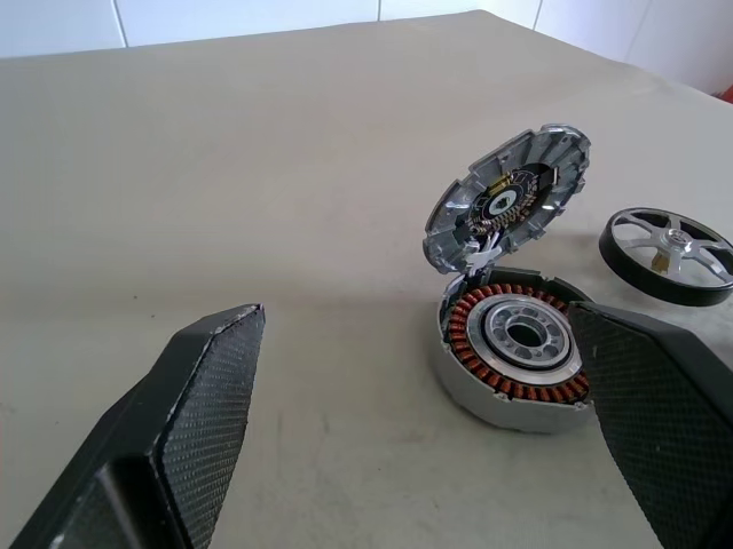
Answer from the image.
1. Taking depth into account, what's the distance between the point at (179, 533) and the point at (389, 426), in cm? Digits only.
15.0
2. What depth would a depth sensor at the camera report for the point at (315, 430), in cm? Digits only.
20.1
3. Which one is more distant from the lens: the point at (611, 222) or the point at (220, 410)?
point at (611, 222)
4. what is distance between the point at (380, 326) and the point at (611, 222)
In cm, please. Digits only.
17.4
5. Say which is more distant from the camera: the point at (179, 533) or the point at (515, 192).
point at (515, 192)
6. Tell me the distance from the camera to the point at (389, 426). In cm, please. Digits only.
20.6
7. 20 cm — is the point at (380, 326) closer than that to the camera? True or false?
false
